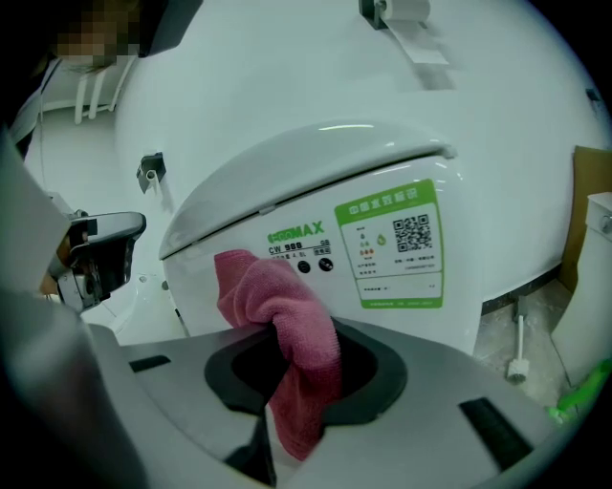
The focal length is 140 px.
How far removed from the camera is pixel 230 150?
14.63 inches

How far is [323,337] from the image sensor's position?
7.4 centimetres

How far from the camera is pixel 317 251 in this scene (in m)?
0.086

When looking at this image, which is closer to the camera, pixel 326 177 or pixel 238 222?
pixel 326 177

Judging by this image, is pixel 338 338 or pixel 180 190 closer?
pixel 338 338

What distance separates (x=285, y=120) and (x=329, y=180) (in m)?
0.375

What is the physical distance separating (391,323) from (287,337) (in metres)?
0.078

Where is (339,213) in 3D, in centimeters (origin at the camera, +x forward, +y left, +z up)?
(7.4, -1.7, 1.7)

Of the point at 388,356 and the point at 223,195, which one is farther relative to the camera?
the point at 223,195

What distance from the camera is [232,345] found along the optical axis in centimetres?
6.0

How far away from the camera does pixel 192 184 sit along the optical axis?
1.530 ft

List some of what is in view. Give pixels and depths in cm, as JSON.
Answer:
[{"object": "pink cloth", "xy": [277, 306], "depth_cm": 8.2}, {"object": "green label", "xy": [392, 244], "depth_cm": 6.6}]

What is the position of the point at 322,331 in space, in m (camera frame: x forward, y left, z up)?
(0.076, -0.008, -0.050)

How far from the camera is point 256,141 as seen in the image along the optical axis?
1.121ft

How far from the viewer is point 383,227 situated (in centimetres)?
6.6

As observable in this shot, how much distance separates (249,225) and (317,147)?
0.232 ft

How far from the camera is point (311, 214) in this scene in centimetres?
8.1
